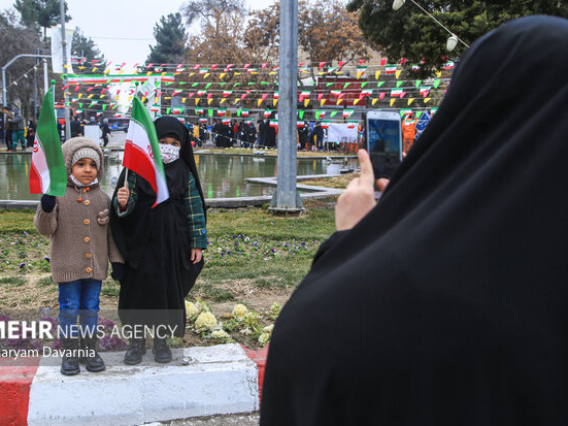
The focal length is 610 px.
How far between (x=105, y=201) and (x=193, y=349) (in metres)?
1.21

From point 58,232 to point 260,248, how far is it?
13.5 feet

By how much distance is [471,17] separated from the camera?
11574 mm

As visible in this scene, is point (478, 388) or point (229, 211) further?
point (229, 211)

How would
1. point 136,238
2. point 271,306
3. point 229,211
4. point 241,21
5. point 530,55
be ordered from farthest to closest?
point 241,21 → point 229,211 → point 271,306 → point 136,238 → point 530,55

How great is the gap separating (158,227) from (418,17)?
9.09m

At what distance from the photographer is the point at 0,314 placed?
4785 millimetres

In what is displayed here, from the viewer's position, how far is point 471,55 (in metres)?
1.12

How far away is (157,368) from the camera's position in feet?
13.0

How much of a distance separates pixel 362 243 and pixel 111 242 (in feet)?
10.6

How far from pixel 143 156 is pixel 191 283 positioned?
995 millimetres

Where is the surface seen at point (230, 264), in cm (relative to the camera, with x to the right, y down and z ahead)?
(-60, 58, 686)

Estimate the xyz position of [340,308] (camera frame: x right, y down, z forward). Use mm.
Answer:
(99, 168, 1072)

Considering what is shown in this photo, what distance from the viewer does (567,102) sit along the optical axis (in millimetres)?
1015

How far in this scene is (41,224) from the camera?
150 inches

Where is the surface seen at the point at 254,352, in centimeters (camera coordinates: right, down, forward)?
(-21, 99, 435)

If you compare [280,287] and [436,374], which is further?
[280,287]

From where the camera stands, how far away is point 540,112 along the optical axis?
1.03 meters

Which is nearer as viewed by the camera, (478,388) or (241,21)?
(478,388)

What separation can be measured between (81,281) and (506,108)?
3.44m

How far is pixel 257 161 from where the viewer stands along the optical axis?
1072 inches

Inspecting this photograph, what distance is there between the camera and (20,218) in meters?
9.36

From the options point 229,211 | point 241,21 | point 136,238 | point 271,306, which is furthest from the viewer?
point 241,21
